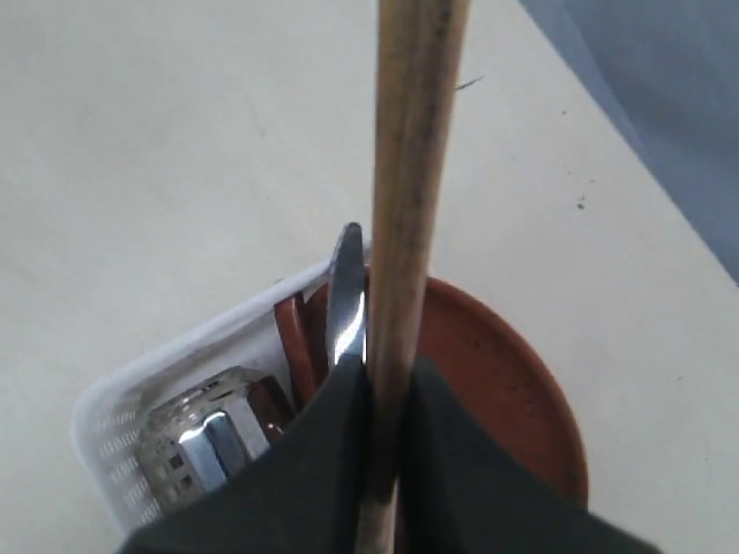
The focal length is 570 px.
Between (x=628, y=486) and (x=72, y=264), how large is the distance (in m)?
0.344

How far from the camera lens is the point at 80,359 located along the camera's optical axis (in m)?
0.280

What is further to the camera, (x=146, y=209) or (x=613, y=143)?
(x=613, y=143)

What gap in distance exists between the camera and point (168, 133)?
30.8cm

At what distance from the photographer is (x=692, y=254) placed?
0.392 metres

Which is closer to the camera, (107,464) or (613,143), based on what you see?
(107,464)

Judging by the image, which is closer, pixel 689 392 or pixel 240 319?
pixel 240 319

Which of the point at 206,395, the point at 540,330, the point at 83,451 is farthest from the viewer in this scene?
the point at 540,330

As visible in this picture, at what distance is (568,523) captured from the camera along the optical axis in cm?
6.2

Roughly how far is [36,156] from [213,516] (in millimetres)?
283

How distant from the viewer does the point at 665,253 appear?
15.21 inches

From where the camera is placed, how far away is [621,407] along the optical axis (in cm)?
36.1

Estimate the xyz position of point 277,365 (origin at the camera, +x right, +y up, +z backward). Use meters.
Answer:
(-0.049, -0.059, -0.306)

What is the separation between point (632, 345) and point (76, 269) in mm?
330

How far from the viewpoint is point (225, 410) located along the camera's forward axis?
0.232 meters

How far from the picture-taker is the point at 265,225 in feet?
1.032

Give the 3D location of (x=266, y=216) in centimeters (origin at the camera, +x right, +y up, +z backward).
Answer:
(-5.7, 2.1, -31.6)

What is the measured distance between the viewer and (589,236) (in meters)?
0.372

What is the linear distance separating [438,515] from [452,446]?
0.018m

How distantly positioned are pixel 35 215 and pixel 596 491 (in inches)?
13.78

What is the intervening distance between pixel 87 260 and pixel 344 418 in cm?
24.2

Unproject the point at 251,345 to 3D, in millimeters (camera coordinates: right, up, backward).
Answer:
(-62, -48, -303)

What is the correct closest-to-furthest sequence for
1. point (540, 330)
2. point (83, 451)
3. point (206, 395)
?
1. point (206, 395)
2. point (83, 451)
3. point (540, 330)
